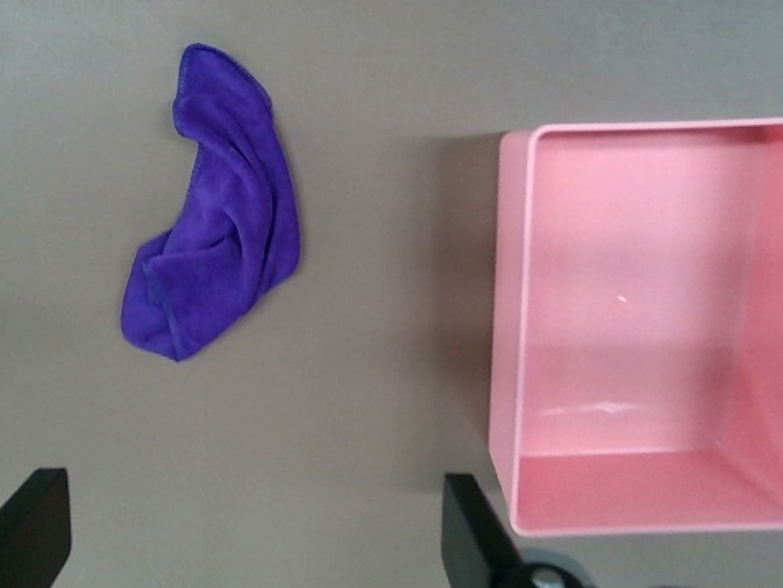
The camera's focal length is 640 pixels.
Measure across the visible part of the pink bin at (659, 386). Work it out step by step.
Real span: about 32.6 cm
Edges: (657, 124), (657, 531)
Span in the image = 531 - 124 = 407 px
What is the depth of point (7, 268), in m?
0.557
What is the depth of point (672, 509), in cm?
51.3
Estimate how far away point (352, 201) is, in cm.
54.1
